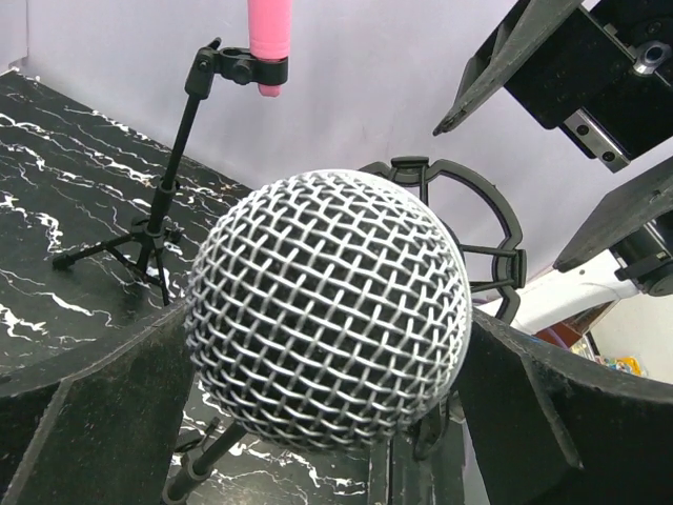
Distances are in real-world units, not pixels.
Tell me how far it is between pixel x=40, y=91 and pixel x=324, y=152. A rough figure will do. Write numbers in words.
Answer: forty-seven centimetres
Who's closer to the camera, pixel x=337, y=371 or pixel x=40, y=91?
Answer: pixel x=337, y=371
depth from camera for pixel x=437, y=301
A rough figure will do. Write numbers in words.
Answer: nine centimetres
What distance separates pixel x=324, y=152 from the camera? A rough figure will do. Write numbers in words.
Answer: seventy-two centimetres
